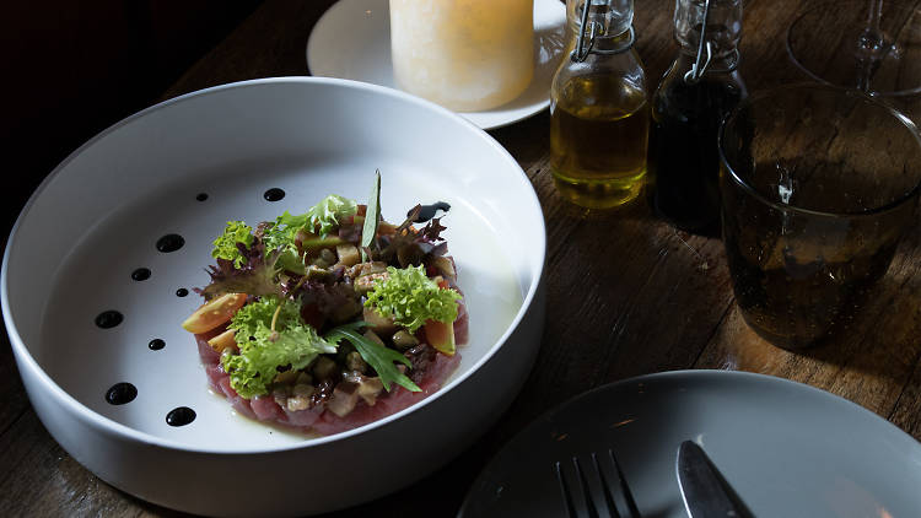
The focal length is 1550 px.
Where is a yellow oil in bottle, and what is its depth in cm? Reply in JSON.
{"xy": [599, 140], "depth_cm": 72.3}
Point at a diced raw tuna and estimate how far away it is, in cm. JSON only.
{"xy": [318, 413], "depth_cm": 62.5}
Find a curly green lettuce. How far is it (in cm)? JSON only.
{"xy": [270, 344], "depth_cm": 62.4}
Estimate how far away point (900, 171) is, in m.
0.666
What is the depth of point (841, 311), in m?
0.663
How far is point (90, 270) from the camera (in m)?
0.723
